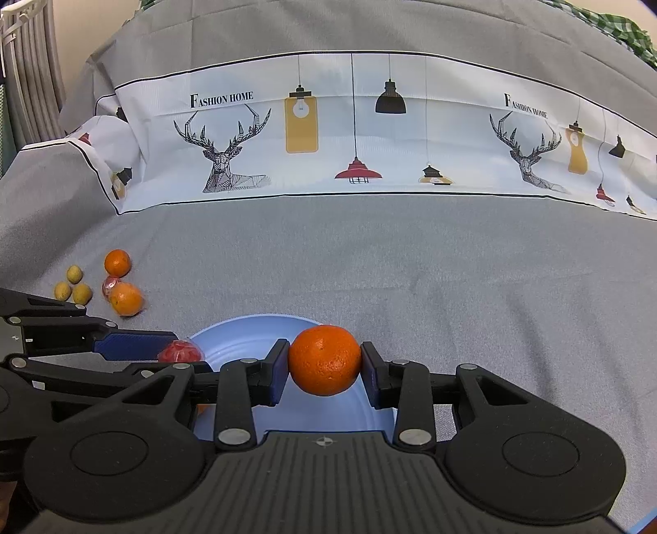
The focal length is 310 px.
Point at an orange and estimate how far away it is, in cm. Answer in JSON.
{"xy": [325, 360], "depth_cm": 12.2}
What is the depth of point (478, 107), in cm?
48.4
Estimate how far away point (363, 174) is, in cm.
52.6
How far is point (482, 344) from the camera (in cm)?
26.3
